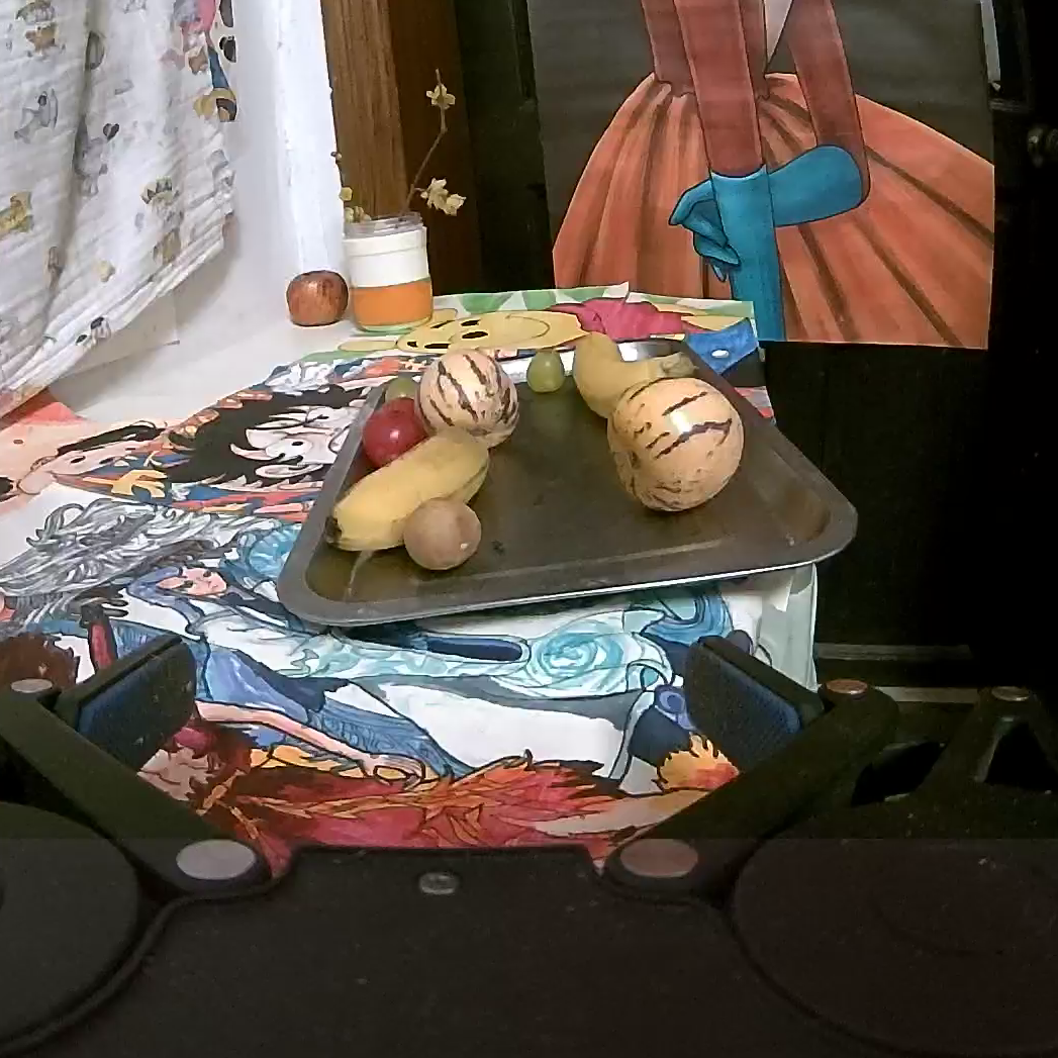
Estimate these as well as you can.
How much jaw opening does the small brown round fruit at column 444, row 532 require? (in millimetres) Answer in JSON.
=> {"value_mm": 27}
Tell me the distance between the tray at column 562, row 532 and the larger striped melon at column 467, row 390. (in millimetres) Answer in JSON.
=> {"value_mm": 99}
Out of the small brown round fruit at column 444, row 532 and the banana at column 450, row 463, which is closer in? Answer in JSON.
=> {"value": "small brown round fruit"}
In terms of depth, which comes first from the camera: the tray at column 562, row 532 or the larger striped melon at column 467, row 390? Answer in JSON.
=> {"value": "tray"}
